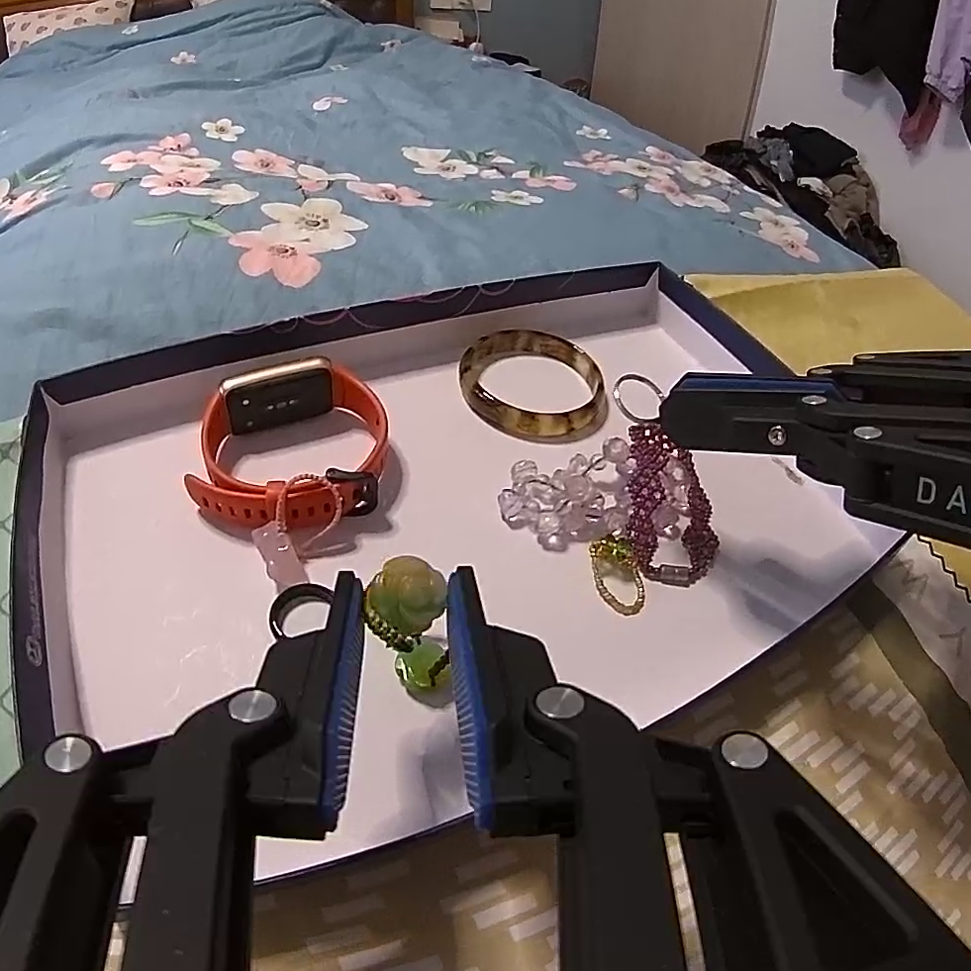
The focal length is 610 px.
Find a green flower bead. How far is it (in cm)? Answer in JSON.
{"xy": [408, 592], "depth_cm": 12.3}
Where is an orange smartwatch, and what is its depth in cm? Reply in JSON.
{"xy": [298, 391], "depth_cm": 22.2}
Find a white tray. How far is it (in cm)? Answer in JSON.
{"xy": [149, 601], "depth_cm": 17.6}
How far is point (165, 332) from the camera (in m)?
0.395
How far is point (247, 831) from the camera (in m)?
0.063
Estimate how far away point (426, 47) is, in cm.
141.3
